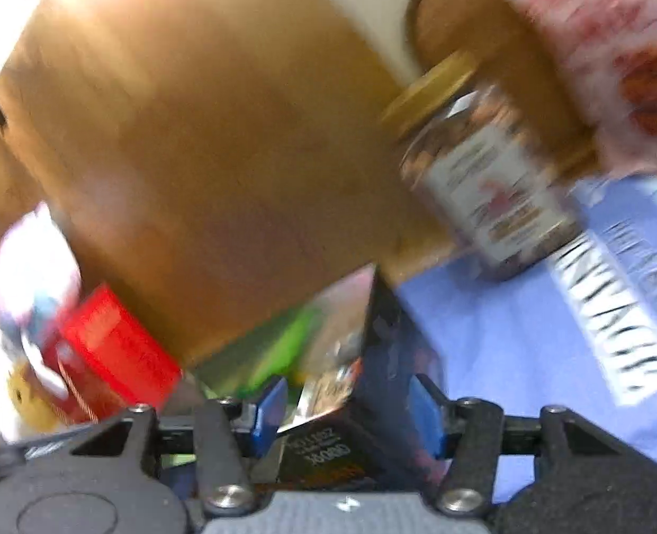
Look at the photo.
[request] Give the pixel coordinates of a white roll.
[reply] no white roll in view
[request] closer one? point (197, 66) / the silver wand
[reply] not in view
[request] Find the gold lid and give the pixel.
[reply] (431, 92)
